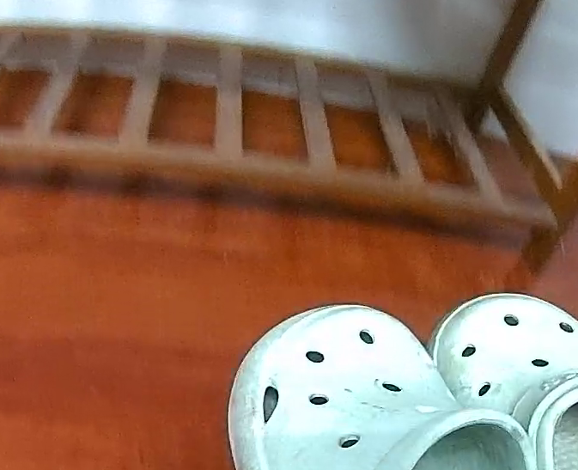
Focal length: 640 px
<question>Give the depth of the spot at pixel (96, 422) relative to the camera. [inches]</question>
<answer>Around 12.9 in.</answer>
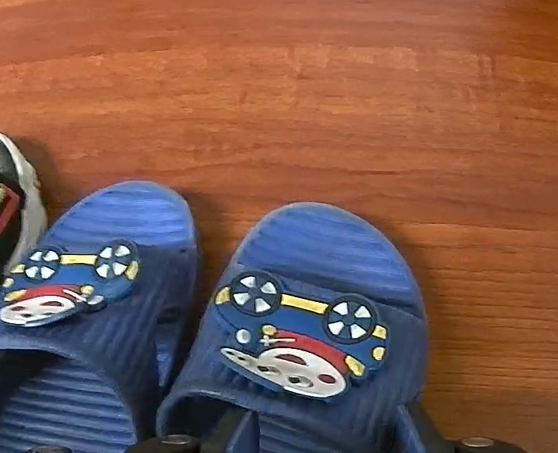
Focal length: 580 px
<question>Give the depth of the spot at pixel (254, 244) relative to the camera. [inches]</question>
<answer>Around 8.6 in.</answer>
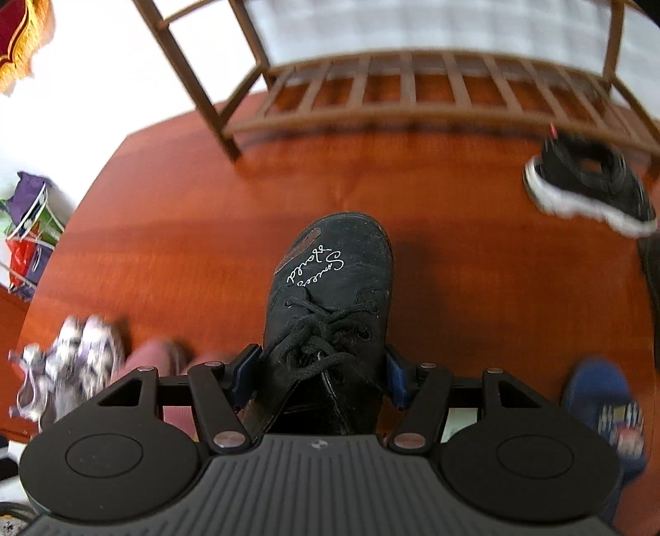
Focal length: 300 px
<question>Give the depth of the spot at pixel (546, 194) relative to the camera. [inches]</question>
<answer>Around 10.1 in.</answer>
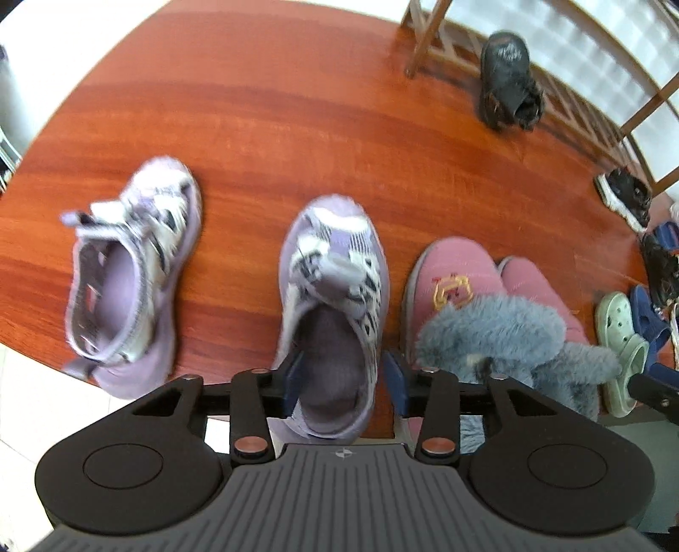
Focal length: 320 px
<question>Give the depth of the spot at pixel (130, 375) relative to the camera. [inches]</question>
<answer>Around 6.7 in.</answer>
